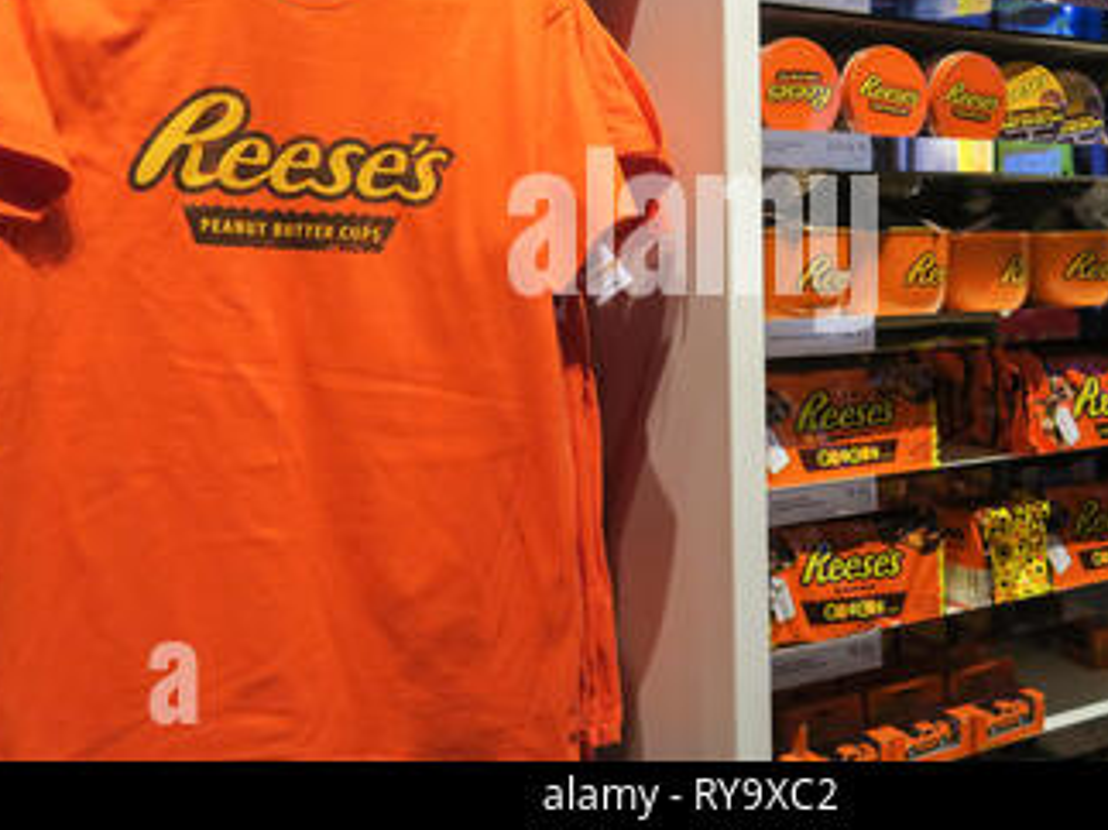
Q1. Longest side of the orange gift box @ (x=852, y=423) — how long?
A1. Approximately 19 centimetres

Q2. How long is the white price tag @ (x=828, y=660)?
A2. Approximately 12 centimetres

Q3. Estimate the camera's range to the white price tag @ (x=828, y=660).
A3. Approximately 158 centimetres

